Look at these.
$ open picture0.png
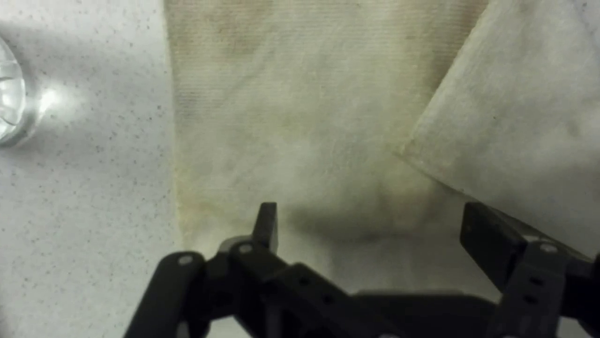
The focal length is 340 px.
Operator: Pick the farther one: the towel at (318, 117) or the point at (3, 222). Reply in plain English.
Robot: The point at (3, 222) sits farther back.
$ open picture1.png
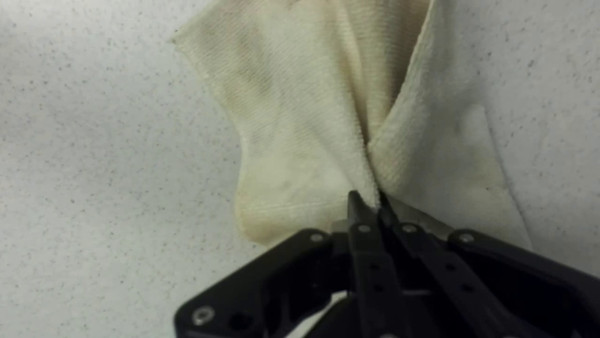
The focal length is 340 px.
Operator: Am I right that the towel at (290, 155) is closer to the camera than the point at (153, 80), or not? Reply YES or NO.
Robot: YES
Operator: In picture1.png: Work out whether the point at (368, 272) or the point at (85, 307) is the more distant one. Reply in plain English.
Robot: The farther one is the point at (85, 307).
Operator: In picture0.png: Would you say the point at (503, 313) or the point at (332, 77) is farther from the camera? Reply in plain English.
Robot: It's the point at (332, 77).
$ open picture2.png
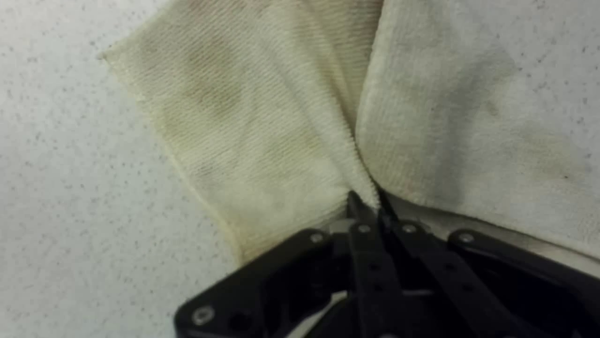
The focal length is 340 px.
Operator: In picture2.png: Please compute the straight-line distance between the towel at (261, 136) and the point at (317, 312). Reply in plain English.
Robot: About 0.087 m.
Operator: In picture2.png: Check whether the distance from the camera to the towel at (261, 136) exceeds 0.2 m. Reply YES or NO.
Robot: NO
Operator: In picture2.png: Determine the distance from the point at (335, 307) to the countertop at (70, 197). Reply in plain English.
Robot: Close to 0.164 m.
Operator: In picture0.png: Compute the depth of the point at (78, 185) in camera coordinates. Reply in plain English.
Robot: Around 0.205 m.
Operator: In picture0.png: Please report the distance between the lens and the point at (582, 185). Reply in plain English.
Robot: It's roughly 0.176 m from the lens.
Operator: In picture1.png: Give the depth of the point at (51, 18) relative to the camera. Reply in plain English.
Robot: The depth is 0.215 m.
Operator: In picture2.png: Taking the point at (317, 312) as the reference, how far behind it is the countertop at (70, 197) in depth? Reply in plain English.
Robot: Something like 0.065 m.
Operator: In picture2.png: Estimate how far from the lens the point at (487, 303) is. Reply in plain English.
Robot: It's 0.082 m away.
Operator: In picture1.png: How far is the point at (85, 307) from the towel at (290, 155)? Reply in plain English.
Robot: Roughly 0.213 m in a straight line.
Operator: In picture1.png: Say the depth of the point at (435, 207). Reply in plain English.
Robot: About 0.188 m from the camera.
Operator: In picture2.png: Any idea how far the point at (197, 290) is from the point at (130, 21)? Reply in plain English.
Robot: Close to 0.144 m.
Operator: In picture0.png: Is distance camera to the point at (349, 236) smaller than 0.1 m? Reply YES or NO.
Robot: NO
